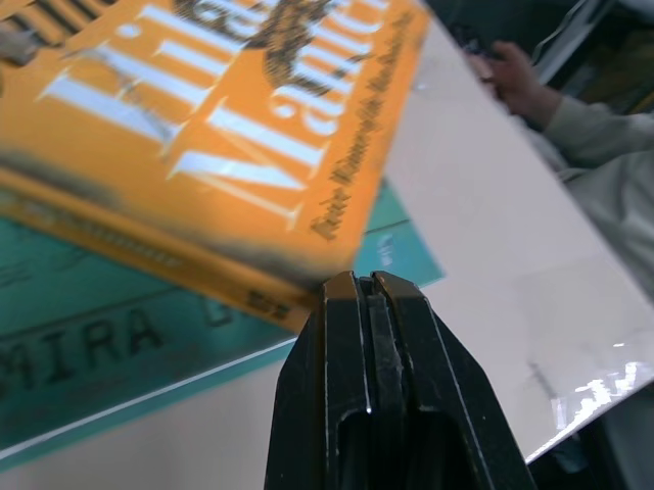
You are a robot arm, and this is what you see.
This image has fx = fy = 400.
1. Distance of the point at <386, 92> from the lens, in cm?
14.0 centimetres
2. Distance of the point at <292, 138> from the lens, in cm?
11.6 centimetres
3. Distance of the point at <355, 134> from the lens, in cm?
12.7 centimetres
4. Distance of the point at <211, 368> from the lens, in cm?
10.6 centimetres
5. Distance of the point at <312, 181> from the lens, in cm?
11.1 centimetres
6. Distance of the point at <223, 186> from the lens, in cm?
10.0 centimetres
